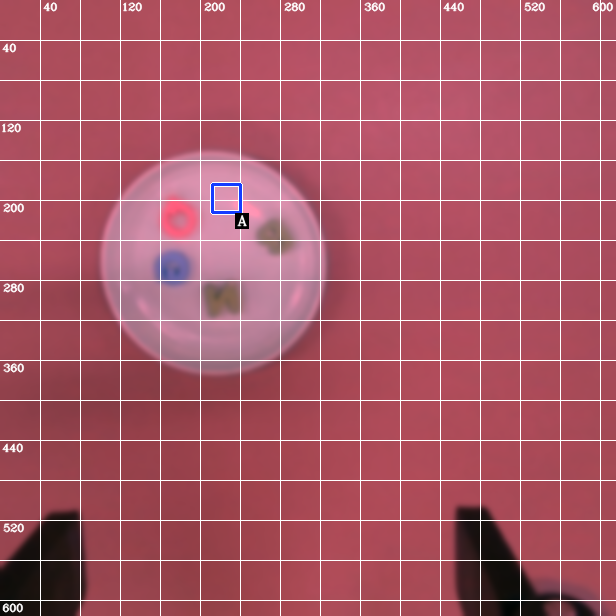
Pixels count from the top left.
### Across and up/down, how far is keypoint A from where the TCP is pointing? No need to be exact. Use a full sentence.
Relative to where the gripper currently aims, keypoint A lies 6 centimeters left and 9 centimeters up.

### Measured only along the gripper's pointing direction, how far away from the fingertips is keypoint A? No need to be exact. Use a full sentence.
Keypoint A lies ahead of the gripper tips, along the gripper axis, by 42 centimeters.

